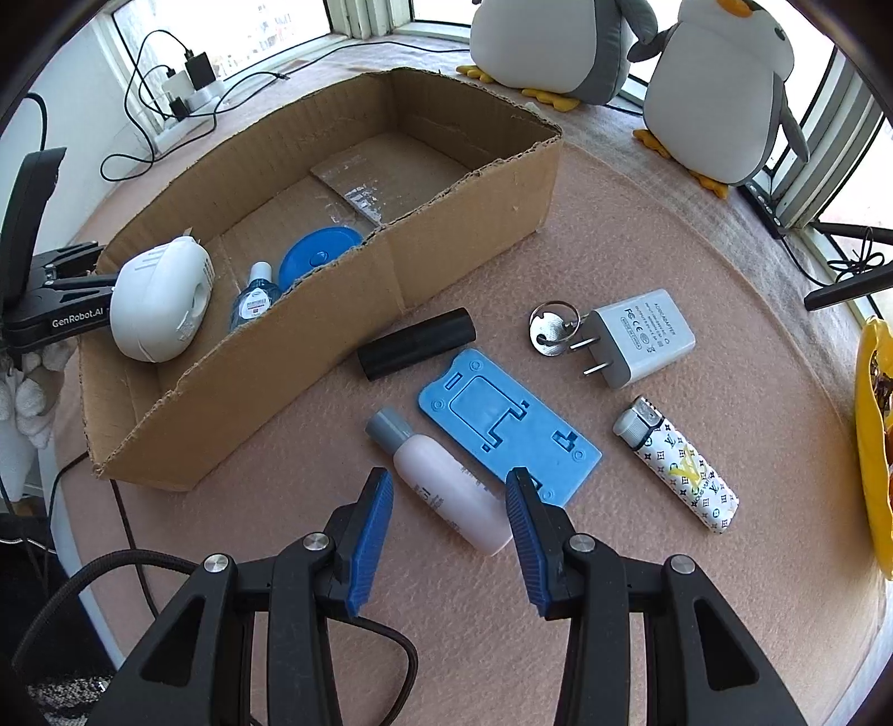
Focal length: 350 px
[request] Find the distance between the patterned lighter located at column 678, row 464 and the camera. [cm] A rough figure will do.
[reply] Around 13 cm.
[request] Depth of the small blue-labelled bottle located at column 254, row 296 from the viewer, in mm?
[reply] Around 148 mm.
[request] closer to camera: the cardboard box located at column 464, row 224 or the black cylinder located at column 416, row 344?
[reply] The cardboard box.
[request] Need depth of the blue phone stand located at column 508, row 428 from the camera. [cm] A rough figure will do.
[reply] Around 14 cm.
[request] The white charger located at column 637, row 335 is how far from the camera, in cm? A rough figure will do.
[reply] Around 13 cm.
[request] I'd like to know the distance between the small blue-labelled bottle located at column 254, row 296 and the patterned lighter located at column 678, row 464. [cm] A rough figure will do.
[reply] Around 22 cm.
